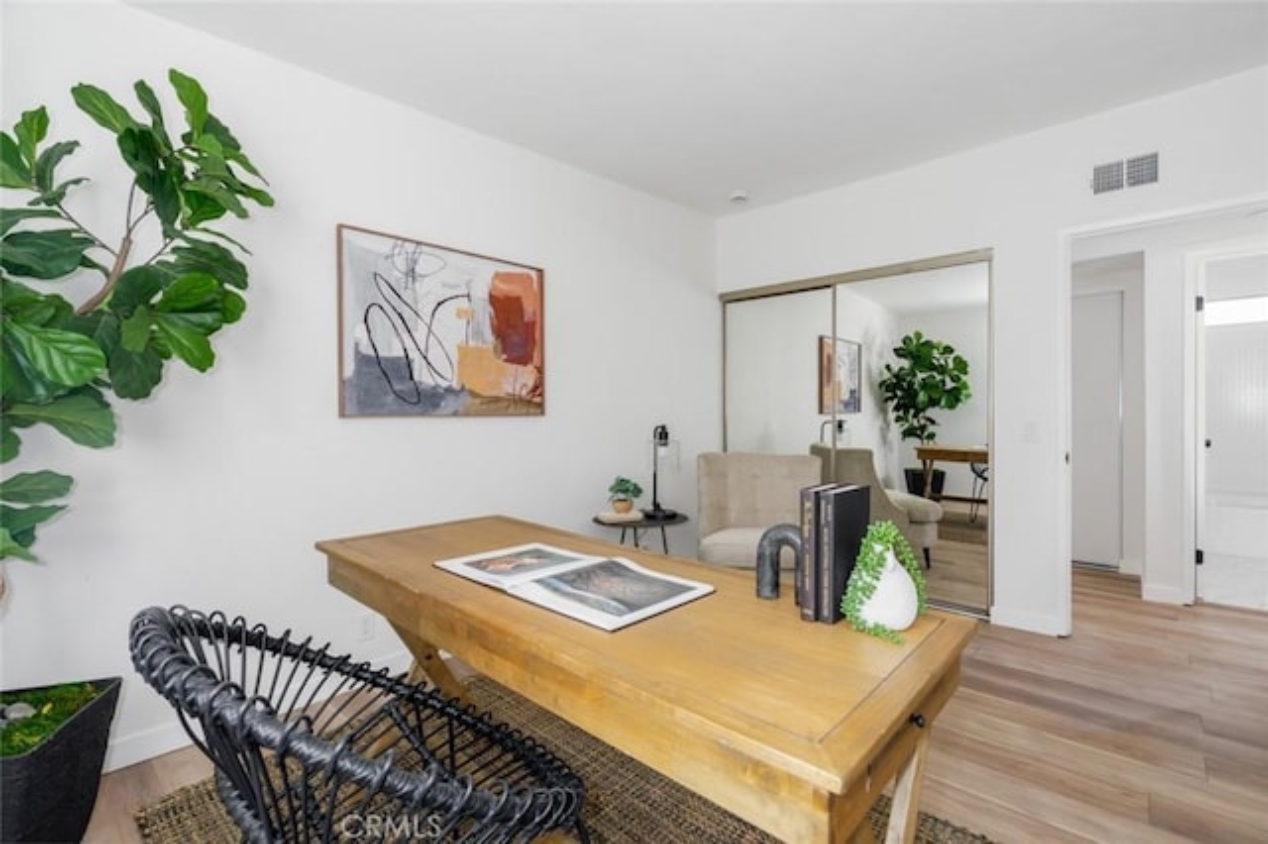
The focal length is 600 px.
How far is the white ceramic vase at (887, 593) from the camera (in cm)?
111.4
